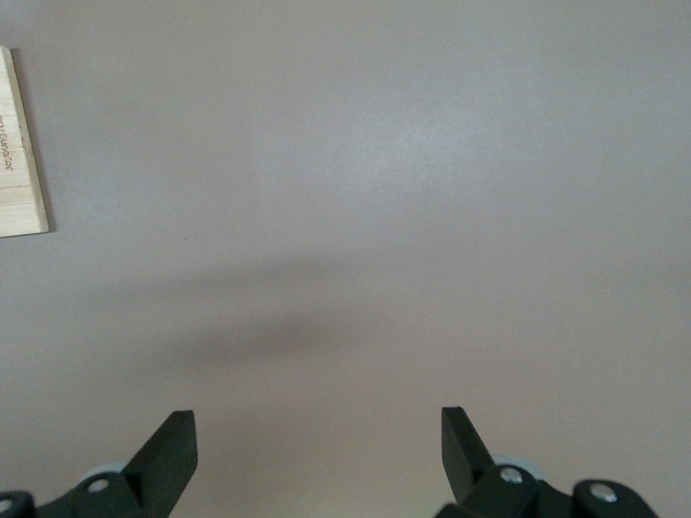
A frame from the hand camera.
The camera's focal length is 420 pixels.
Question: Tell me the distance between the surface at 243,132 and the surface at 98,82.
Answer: 0.200 metres

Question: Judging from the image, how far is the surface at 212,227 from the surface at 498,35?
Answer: 0.459 metres

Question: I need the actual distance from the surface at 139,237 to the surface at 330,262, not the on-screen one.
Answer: 0.268 metres

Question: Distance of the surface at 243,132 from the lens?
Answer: 0.557 metres

